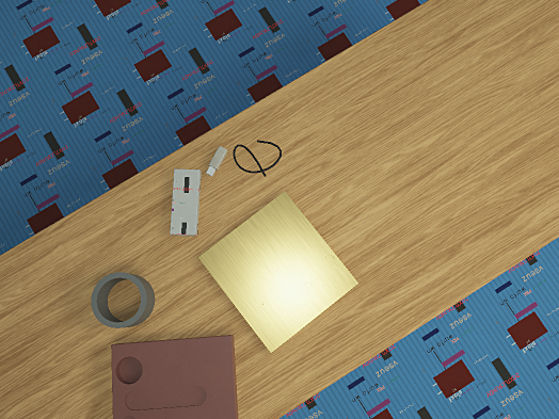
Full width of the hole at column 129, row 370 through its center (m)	0.046
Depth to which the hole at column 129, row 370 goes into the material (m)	0.018
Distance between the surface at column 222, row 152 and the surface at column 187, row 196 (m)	0.104
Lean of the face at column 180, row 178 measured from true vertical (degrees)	90
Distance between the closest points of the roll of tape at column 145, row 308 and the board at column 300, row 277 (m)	0.099
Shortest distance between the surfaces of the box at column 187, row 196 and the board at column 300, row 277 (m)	0.034
